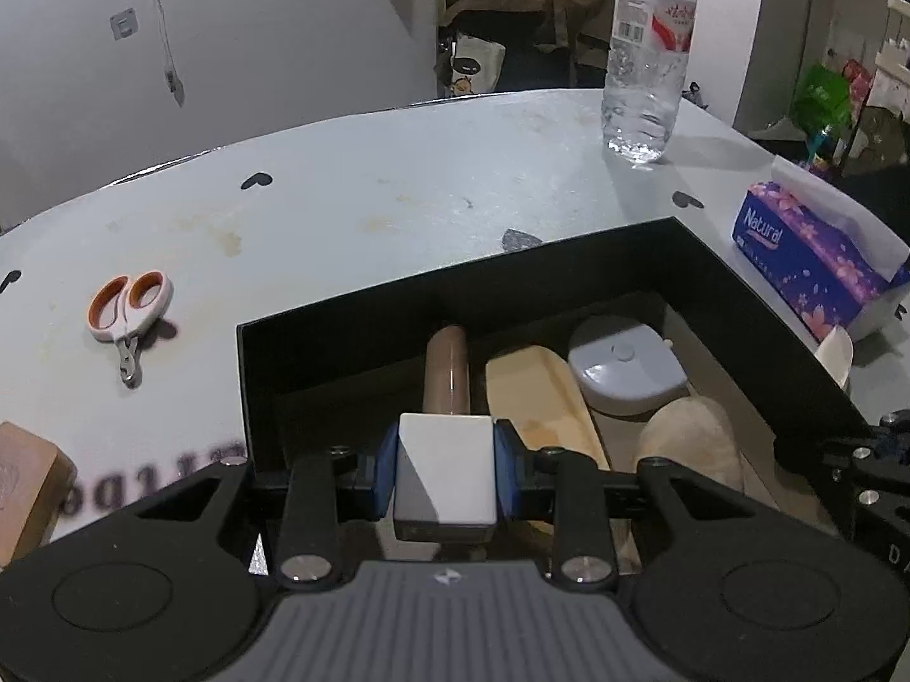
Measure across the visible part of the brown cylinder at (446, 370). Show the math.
True size ≈ 1.5 cm
Edge pixels: (425, 370), (468, 370)
Apparent size = 468 - 425 = 43 px
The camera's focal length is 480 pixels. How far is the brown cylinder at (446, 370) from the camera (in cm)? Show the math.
Distance from the camera = focal length · true size / apparent size = 480 · 1.5 / 43 = 16.7 cm
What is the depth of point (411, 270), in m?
0.282
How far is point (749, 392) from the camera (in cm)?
17.9
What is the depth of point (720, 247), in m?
0.301
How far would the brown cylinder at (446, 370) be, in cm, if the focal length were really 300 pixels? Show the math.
Distance from the camera = focal length · true size / apparent size = 300 · 1.5 / 43 = 10.5 cm
